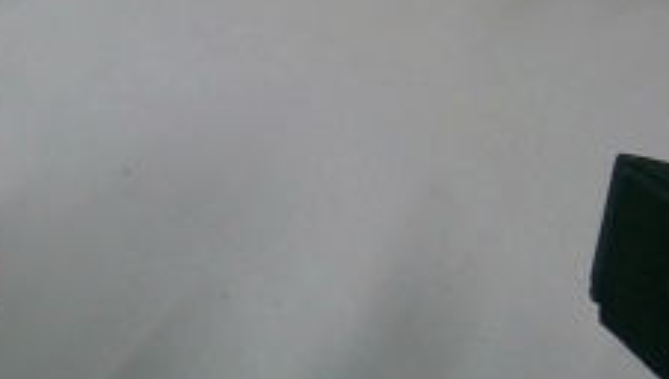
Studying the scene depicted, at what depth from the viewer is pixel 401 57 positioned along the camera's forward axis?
200mm

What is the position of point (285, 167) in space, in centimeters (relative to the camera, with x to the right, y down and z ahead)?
(-1.3, -0.6, 16.6)

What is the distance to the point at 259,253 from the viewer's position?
15.0 centimetres

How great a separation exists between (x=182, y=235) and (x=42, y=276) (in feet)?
0.105

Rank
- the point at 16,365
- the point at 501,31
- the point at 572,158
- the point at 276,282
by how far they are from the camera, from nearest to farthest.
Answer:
the point at 16,365 → the point at 276,282 → the point at 572,158 → the point at 501,31

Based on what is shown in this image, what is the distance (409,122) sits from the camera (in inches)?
7.29

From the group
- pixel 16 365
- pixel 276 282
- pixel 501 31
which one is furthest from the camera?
pixel 501 31

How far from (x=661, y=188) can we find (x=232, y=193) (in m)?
0.098

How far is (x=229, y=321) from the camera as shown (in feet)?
0.456

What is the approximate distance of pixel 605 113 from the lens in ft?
0.676

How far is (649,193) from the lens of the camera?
0.084m

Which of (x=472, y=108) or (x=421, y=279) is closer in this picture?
(x=421, y=279)

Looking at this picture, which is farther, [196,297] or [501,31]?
[501,31]

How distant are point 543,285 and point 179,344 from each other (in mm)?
88

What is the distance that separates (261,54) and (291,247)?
6.4 cm

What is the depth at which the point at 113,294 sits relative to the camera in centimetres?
13.5

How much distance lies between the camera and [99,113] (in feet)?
0.527

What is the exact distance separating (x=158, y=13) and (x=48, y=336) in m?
0.104

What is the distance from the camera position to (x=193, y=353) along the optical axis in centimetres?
13.3

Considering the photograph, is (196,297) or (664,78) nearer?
(196,297)

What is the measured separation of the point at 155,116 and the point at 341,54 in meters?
0.061

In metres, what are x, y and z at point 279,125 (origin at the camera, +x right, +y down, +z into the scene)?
(-0.015, -0.017, 0.173)

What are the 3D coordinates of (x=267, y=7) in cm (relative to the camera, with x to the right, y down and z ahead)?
(-2.1, -5.8, 19.9)
